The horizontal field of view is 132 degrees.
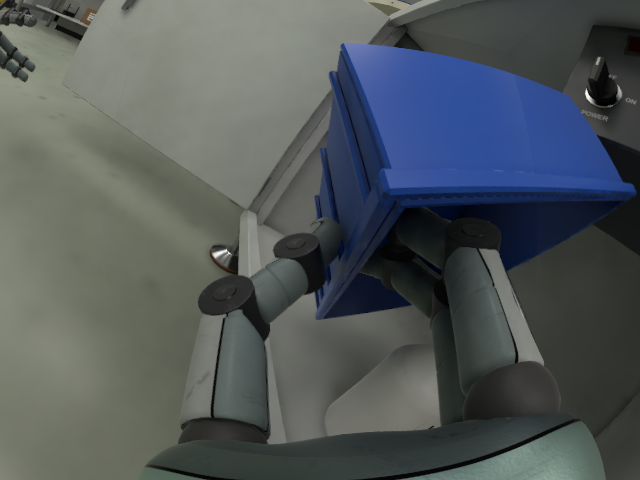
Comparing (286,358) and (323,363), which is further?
(323,363)

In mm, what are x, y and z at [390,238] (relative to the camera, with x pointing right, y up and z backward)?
(27, 1, -105)

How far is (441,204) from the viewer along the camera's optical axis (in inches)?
2.32

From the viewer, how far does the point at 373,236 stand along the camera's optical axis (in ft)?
0.250

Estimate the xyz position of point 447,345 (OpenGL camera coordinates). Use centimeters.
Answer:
(3.6, -3.0, -6.9)

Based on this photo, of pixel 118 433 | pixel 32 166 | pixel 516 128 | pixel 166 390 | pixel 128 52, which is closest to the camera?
pixel 516 128

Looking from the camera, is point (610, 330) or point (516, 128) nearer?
point (516, 128)

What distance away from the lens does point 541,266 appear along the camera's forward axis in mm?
519

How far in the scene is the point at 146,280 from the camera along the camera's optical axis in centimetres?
34.2

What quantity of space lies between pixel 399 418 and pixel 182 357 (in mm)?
254

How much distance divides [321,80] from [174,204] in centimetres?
41.2

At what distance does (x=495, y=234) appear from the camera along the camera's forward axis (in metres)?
0.069

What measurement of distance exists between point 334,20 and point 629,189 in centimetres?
46.7

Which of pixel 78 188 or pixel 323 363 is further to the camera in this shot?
pixel 78 188

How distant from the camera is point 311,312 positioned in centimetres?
37.1

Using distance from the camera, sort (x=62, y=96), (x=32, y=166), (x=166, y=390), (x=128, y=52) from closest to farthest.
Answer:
(x=166, y=390) < (x=32, y=166) < (x=128, y=52) < (x=62, y=96)

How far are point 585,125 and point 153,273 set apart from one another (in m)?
0.490

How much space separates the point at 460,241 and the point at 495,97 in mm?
61

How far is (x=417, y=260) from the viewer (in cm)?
10.7

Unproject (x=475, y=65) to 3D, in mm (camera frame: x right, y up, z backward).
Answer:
(66, 74, -88)

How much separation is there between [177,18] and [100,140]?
1.334 ft

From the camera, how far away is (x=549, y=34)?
17.5 centimetres

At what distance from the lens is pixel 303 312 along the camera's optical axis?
35.9 cm
